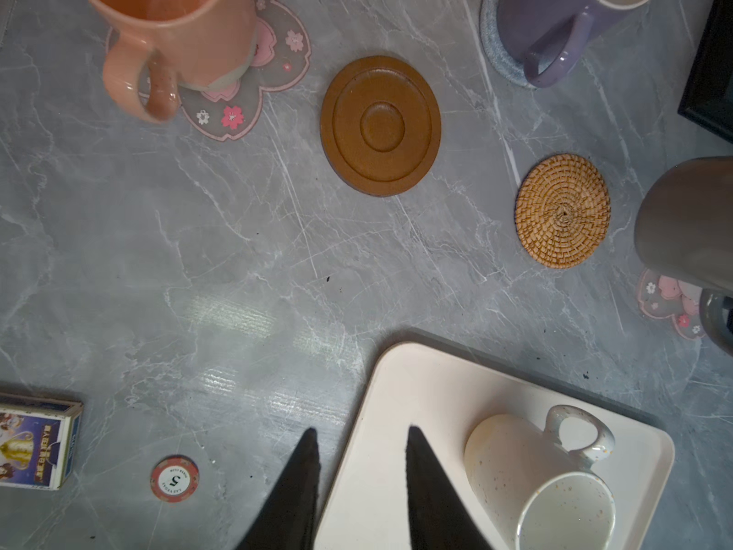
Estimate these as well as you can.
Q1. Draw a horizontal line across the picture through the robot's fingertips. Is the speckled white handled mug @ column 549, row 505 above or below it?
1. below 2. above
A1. 1

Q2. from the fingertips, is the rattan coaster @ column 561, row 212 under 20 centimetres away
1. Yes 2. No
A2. 2

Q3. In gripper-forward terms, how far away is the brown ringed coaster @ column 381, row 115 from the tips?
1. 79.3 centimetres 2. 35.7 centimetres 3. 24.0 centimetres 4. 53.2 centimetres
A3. 3

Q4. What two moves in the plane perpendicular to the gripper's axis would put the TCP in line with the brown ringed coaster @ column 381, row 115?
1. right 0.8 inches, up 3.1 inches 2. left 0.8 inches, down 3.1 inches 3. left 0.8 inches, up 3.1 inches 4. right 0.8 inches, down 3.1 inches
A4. 1

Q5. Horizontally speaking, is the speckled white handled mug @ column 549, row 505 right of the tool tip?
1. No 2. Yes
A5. 2

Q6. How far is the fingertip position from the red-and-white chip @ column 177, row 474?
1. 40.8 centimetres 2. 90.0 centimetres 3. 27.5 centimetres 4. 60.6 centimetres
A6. 3

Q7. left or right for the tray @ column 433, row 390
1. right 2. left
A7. 1

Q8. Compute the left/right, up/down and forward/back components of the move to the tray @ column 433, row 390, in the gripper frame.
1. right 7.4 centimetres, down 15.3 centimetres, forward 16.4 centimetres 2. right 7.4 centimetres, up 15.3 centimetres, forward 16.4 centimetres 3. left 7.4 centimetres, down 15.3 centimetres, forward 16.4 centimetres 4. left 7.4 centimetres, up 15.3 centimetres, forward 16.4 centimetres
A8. 1

